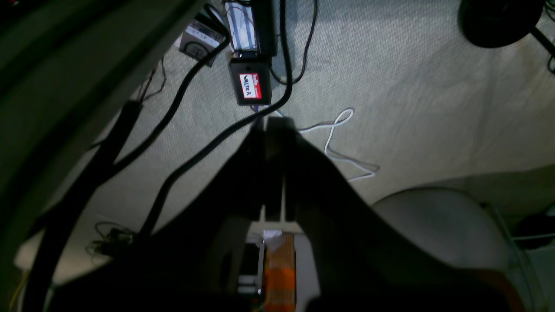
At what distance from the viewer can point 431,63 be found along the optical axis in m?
0.30

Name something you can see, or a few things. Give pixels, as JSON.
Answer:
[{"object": "red label", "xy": [250, 85]}]
